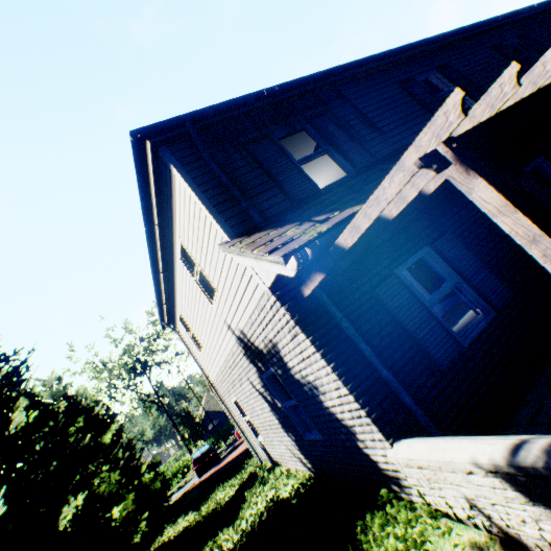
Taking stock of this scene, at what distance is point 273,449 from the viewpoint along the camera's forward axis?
34.0ft

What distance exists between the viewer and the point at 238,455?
17292 millimetres

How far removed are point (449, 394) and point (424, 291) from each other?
29.8 ft

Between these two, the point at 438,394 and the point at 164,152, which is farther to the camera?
the point at 164,152

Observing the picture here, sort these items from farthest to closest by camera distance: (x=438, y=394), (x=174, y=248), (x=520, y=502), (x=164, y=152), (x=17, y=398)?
(x=17, y=398), (x=174, y=248), (x=164, y=152), (x=438, y=394), (x=520, y=502)

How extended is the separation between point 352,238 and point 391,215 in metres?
0.81

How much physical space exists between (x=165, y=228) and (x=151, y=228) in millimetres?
373

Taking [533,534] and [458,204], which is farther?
[458,204]

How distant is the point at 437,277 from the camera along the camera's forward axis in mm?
6661

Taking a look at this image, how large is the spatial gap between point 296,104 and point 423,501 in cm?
734

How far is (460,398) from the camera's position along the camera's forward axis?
204 inches

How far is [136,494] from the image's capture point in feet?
60.4

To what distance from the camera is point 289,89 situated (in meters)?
6.85

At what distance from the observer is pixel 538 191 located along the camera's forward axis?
7871 millimetres

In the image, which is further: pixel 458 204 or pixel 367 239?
pixel 458 204

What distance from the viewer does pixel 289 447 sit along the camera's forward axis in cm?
877

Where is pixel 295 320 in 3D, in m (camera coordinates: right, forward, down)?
(0.29, 5.02, 0.66)

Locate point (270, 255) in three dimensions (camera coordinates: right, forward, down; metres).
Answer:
(-0.07, 4.13, -0.26)

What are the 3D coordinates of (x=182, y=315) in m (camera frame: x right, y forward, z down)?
(-3.34, 11.75, 1.41)

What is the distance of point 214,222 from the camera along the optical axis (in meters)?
5.45

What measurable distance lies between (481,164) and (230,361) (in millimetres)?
8156

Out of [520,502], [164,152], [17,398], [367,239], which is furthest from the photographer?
[17,398]

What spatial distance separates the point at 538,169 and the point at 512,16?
6727 millimetres
